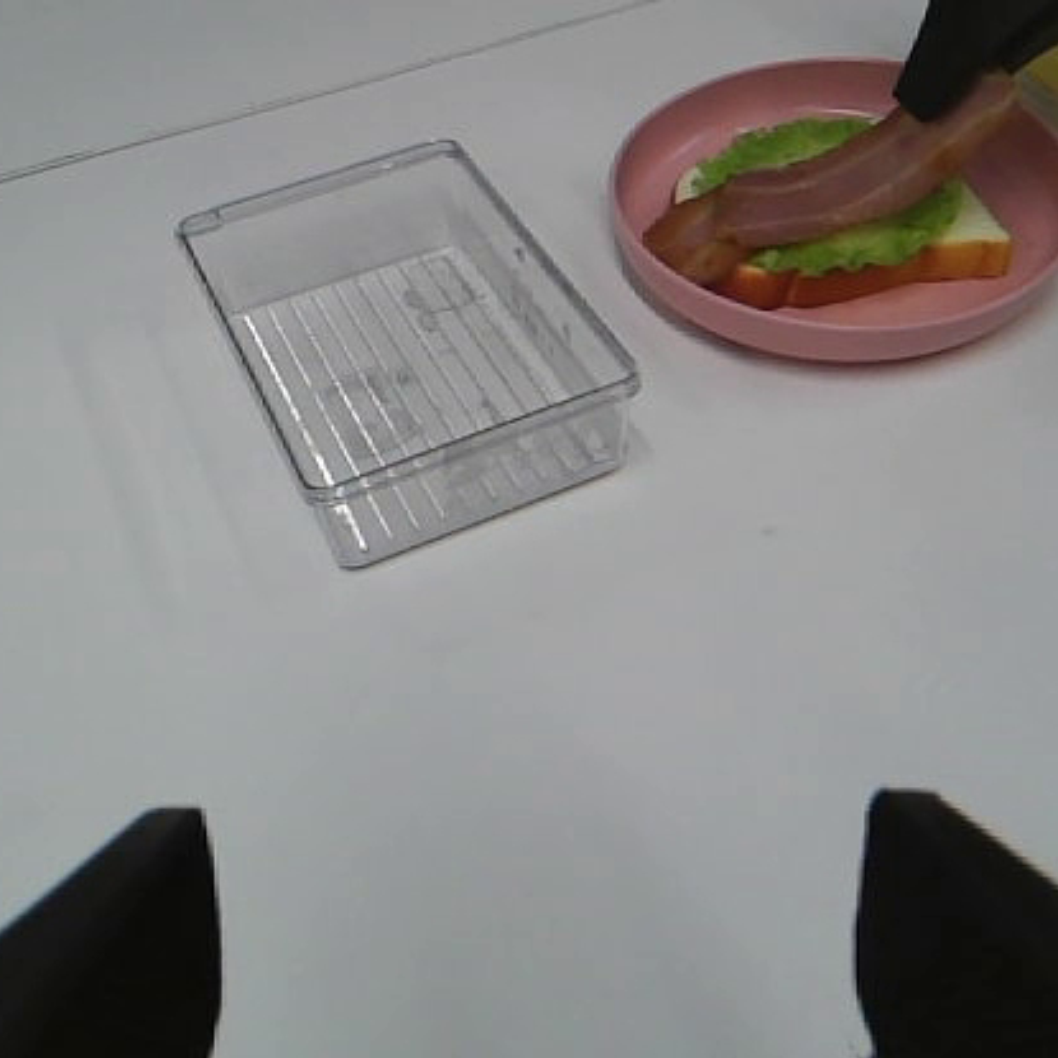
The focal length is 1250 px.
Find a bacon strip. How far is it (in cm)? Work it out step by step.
Location: (885, 166)
Opposite edges: (662, 257), (1011, 114)
Size in the image = √((1011 − 662)² + (257 − 114)²) = 377 px
Physical size ≈ 15.3 cm
Distance = focal length × physical size ÷ size in the image = 1250 × 15.3 ÷ 377 = 50.7 cm
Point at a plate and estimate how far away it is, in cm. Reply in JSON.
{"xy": [1028, 179], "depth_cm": 58.1}
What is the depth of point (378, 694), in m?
0.44
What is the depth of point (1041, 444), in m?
0.50
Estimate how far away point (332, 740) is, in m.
0.43
